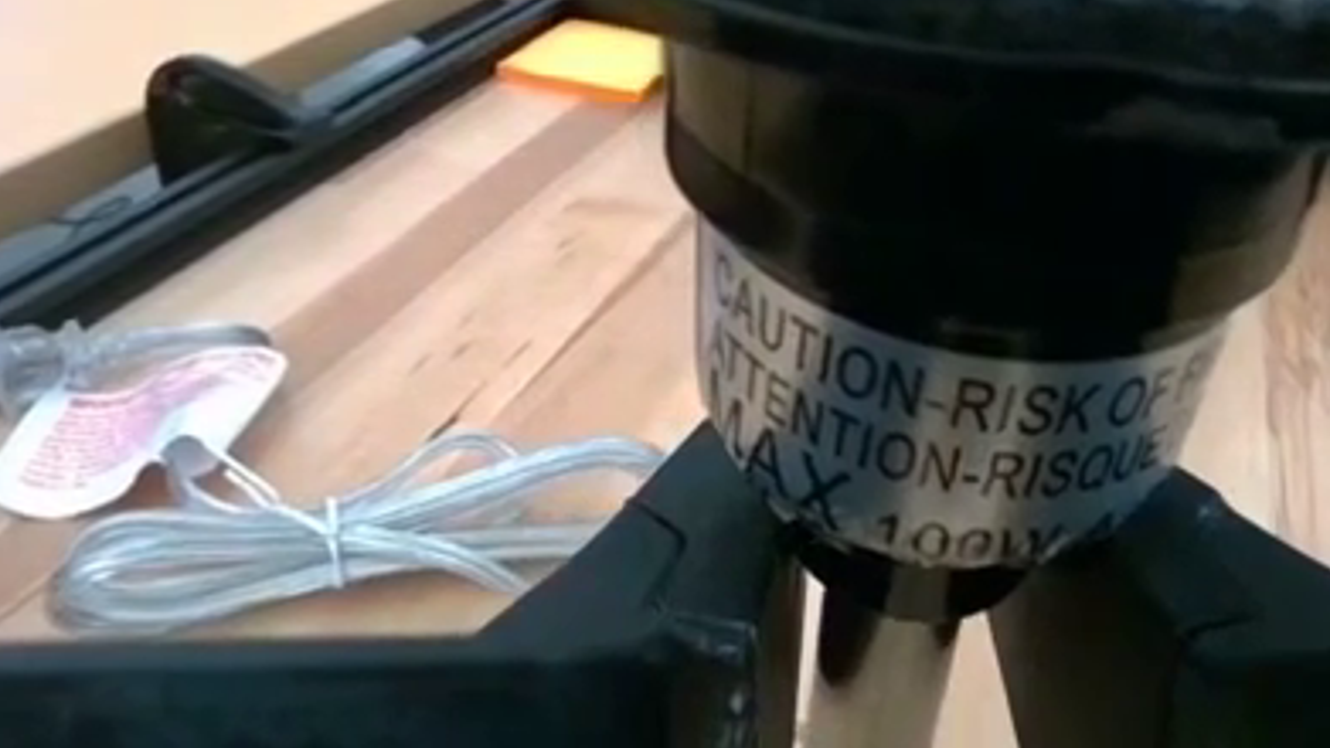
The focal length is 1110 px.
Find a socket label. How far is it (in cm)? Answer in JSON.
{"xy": [957, 460], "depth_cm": 6.7}
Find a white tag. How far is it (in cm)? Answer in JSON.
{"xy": [93, 433], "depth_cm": 27.0}
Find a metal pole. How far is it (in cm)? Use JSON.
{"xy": [879, 654], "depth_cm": 8.1}
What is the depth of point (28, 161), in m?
0.35
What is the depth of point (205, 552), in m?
0.24
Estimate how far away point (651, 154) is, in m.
0.41
